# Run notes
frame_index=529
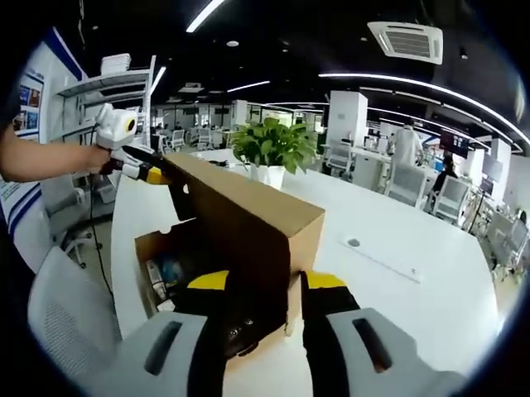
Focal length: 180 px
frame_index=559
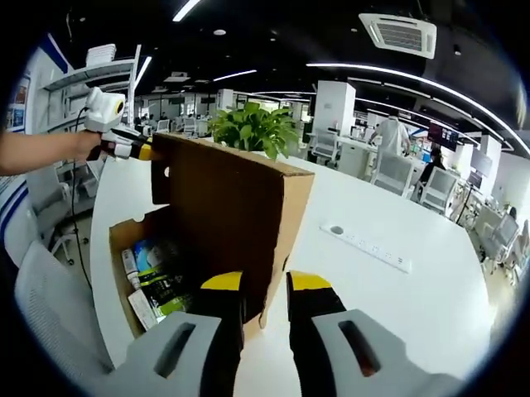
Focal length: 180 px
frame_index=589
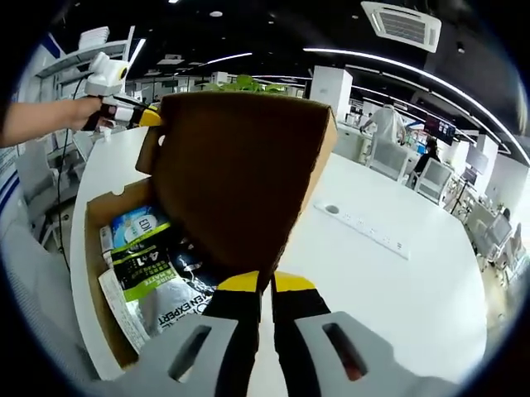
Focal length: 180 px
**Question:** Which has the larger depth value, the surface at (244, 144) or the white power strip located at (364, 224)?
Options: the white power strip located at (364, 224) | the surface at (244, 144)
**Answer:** the white power strip located at (364, 224)

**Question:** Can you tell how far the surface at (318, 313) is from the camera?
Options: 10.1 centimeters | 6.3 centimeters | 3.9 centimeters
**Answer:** 6.3 centimeters

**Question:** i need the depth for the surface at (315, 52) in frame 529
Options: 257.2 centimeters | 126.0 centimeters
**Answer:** 257.2 centimeters

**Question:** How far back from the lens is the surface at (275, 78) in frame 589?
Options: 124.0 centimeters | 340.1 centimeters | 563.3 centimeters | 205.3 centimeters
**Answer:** 563.3 centimeters

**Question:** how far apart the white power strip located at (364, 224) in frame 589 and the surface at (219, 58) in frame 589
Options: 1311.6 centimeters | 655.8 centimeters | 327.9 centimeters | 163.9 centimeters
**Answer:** 655.8 centimeters

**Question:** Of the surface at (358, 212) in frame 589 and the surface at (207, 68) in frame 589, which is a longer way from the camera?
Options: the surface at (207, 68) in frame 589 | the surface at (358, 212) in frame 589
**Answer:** the surface at (207, 68) in frame 589

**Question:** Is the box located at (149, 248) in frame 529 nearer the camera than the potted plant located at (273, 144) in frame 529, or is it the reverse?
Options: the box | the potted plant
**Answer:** the box

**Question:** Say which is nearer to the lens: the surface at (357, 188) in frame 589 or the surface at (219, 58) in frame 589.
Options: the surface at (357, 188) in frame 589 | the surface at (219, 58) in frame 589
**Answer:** the surface at (357, 188) in frame 589

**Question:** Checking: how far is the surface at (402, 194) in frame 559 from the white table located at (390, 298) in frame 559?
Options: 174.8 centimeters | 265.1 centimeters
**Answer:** 174.8 centimeters

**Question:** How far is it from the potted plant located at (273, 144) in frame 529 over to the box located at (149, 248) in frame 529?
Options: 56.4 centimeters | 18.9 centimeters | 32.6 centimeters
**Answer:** 56.4 centimeters

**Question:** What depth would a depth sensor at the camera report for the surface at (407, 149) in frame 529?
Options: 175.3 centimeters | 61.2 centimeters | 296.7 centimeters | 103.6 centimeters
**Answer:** 175.3 centimeters

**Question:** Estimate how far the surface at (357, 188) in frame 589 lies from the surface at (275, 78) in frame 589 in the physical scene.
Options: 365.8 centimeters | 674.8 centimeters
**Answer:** 674.8 centimeters

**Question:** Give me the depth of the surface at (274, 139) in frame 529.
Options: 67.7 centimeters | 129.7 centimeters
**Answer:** 67.7 centimeters

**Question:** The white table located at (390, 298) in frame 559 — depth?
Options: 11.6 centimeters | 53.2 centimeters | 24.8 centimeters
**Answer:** 24.8 centimeters

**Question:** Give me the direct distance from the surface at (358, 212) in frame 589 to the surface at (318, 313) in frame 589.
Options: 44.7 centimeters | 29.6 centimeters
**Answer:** 44.7 centimeters

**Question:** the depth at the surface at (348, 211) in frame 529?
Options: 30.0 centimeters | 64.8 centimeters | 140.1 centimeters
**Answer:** 64.8 centimeters

